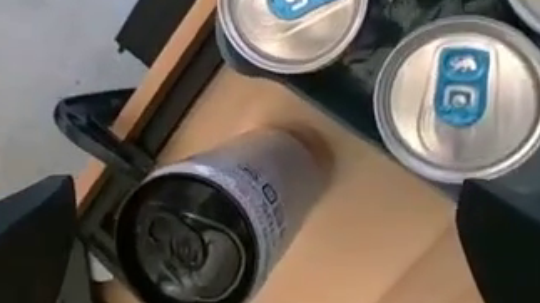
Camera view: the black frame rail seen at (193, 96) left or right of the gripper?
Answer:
left
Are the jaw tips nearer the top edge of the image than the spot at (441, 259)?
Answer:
yes
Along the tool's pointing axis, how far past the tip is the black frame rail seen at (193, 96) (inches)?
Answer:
8.9
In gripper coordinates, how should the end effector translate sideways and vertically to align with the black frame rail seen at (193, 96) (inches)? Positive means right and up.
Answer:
[-0.6, -2.1]
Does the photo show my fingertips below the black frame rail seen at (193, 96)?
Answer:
yes
